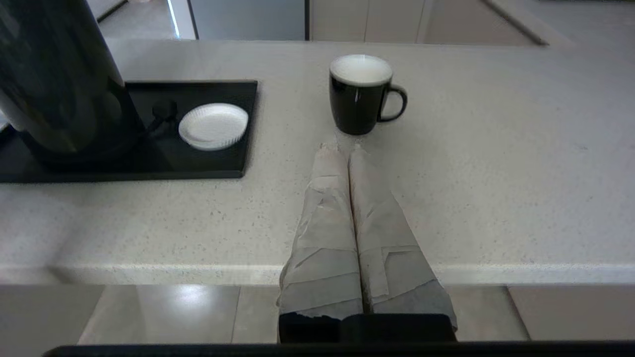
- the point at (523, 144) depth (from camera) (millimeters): 491
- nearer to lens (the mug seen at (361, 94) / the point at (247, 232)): point at (247, 232)
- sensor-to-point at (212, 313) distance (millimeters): 1139
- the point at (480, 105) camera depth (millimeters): 563
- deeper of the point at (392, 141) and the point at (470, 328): point at (470, 328)
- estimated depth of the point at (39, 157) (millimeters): 412
